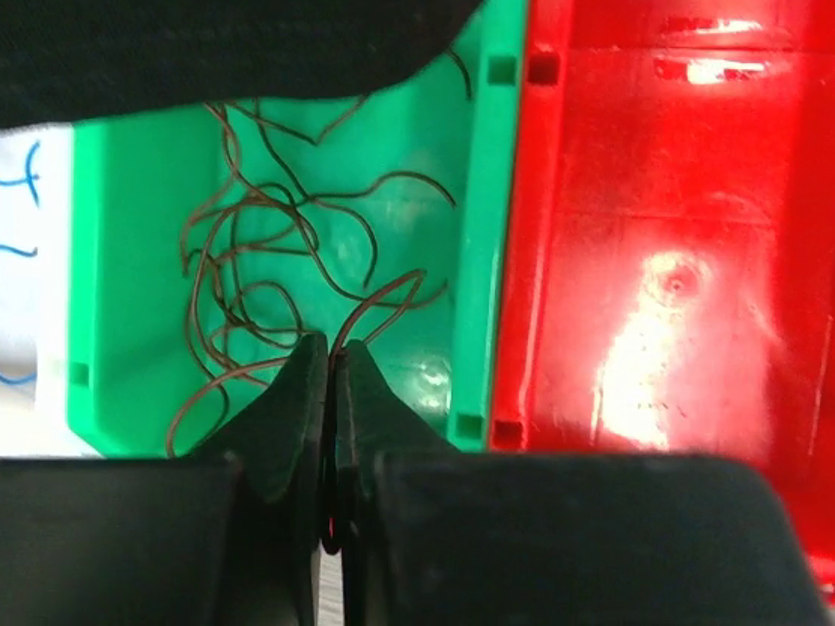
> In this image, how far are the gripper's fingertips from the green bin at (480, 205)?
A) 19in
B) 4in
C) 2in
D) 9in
C
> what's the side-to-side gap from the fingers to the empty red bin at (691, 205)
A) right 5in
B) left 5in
A
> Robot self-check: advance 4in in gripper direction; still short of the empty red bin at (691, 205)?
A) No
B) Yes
A
